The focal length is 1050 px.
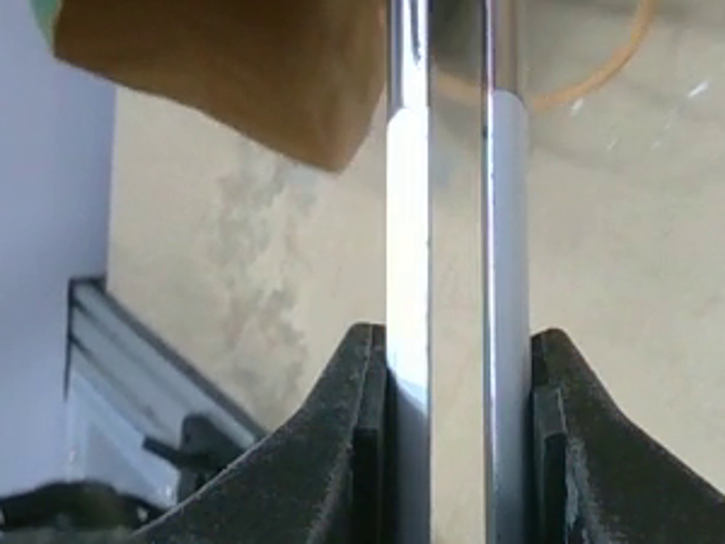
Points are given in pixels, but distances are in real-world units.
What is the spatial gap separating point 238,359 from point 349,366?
49.3 cm

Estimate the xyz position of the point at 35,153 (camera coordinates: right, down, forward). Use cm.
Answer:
(-22.3, -8.2, 74.3)

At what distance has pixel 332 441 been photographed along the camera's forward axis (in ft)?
0.329

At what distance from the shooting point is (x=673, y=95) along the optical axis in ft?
1.129

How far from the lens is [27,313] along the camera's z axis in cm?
78.4

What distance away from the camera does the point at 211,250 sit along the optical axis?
62.9 centimetres

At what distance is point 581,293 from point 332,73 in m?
0.131

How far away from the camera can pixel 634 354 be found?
371 millimetres

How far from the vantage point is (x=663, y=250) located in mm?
354

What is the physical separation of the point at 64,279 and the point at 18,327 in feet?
0.153

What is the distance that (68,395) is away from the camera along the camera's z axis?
82.3 cm

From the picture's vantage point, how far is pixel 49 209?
0.765 meters

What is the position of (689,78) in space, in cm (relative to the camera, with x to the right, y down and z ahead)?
(10.9, -6.4, 33.7)

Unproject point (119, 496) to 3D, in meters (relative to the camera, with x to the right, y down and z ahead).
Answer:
(-0.121, 0.113, 0.547)

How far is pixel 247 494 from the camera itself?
0.089 metres

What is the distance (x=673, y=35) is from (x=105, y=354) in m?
0.523

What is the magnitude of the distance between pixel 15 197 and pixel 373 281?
13.91 inches
